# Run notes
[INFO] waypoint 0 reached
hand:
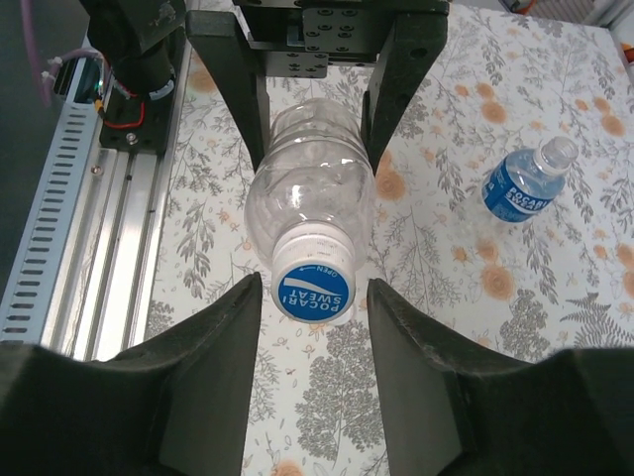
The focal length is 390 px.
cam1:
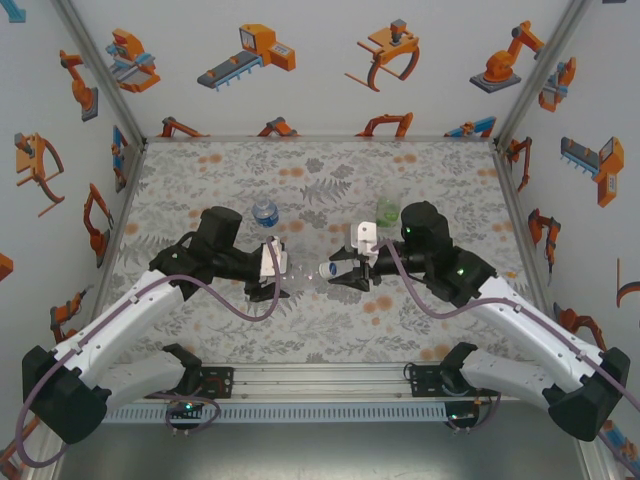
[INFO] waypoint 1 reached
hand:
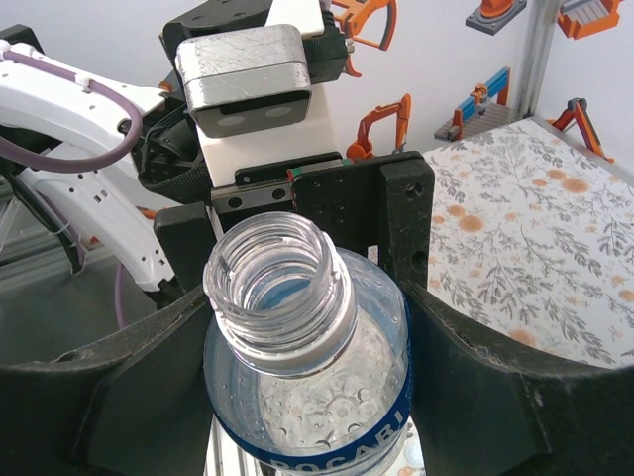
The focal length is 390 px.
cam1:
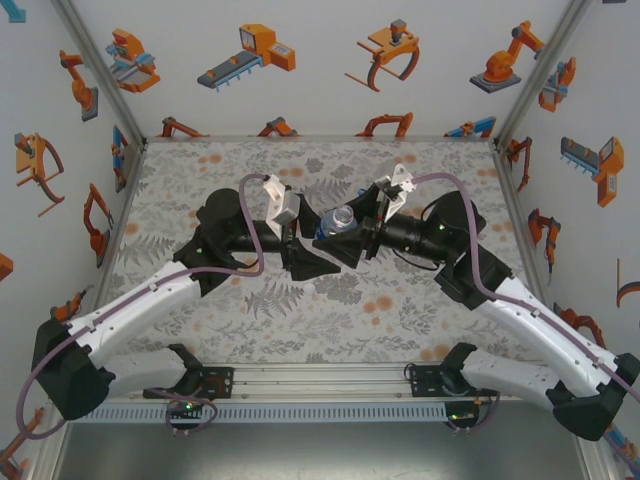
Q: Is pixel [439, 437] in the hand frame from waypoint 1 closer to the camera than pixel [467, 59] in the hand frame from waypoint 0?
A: Yes.
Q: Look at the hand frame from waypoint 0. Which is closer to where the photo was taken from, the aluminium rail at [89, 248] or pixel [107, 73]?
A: The aluminium rail at [89, 248].
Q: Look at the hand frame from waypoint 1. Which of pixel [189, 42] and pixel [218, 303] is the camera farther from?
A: Pixel [189, 42].
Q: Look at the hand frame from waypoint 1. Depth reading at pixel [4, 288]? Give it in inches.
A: Around 30.9 inches.
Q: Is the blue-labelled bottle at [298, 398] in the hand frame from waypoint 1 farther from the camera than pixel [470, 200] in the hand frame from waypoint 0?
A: No.
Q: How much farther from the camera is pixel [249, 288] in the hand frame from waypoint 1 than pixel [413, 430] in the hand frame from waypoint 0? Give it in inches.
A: 1.0 inches.
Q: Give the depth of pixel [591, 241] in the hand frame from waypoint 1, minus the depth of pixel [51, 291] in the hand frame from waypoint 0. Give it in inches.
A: 9.0 inches.
